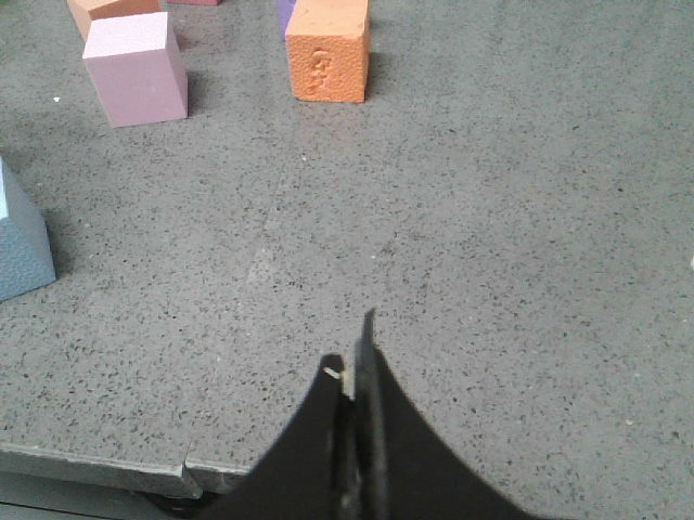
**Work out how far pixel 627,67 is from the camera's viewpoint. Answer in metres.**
0.467

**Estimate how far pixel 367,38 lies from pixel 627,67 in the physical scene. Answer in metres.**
0.229

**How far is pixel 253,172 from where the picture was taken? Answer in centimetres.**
39.6

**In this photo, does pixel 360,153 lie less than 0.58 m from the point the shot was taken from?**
Yes.

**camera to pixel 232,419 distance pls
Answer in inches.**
10.7

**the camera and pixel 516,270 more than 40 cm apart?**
No.

